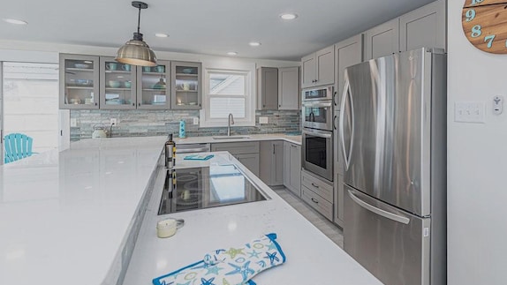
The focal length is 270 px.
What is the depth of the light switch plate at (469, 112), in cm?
148.1
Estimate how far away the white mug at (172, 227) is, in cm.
102.1
